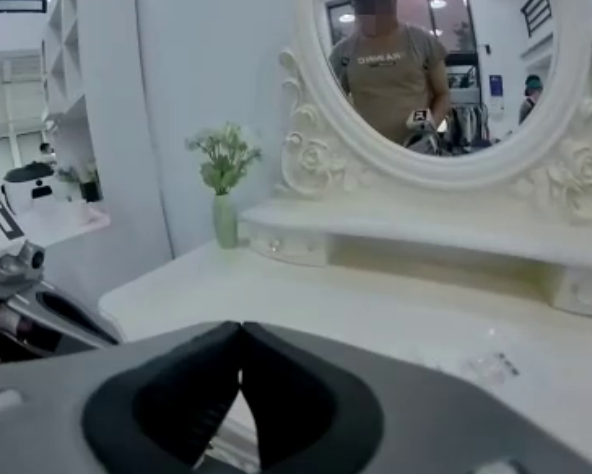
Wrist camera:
Judge whether the spot at [343, 23] lies more than 180 mm away from the camera. True or false? -> true
depth from camera for the spot at [114, 175]
I need it in mm. Roughly is fine. -> 765 mm.
I want to know how far the spot at [415, 269] is from the camera. I need it in mm. Roughly is fine. -> Its depth is about 456 mm.
Seen from the camera, which is farther off, the spot at [459, 207] or the spot at [60, 152]? -> The spot at [60, 152] is farther.
